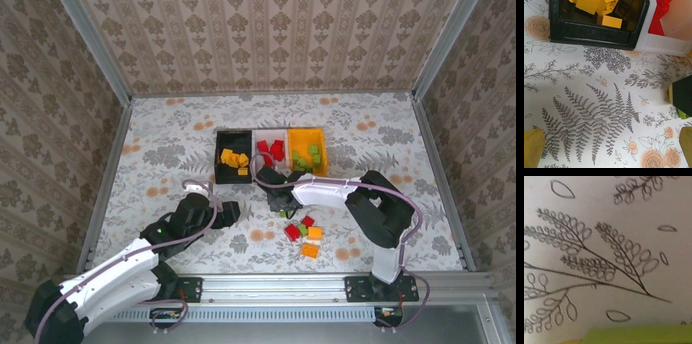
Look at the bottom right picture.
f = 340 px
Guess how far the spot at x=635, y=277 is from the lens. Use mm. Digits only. 92
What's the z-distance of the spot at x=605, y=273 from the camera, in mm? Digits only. 93
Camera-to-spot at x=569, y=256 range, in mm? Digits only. 93
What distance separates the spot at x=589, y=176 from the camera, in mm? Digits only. 88
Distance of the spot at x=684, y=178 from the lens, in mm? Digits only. 86
